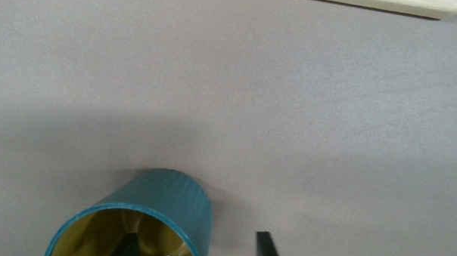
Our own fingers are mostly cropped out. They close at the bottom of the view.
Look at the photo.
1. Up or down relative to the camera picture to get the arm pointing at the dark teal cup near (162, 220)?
Up
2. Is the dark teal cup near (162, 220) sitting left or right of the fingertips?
Left
